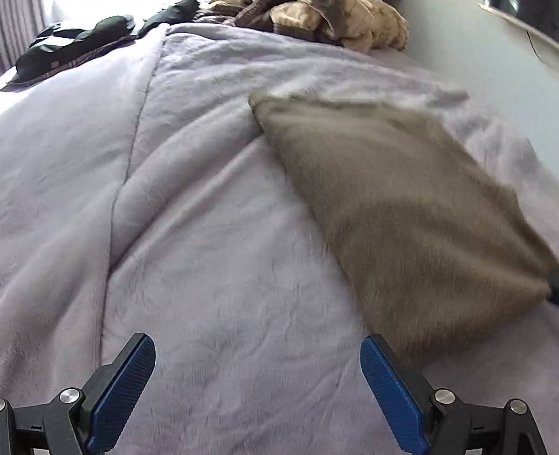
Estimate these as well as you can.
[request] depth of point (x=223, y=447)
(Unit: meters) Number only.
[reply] 0.107
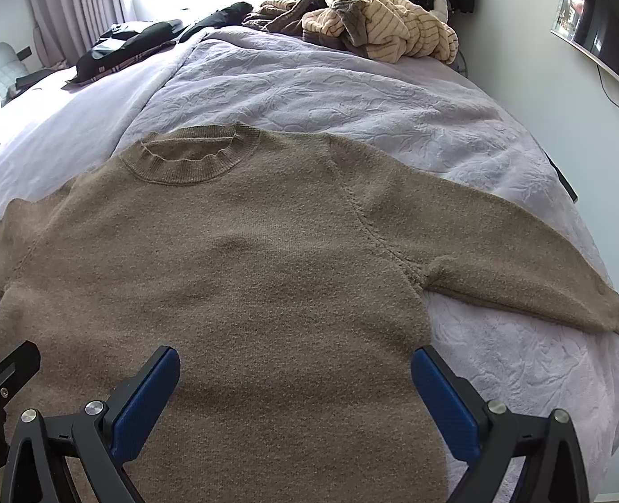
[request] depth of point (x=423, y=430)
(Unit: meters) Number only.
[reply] 0.134
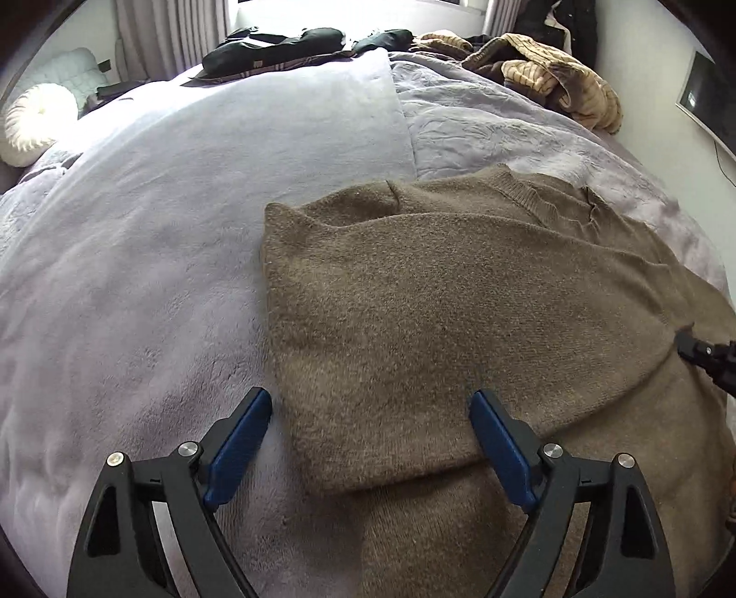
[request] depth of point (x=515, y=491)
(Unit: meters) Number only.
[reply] 0.063
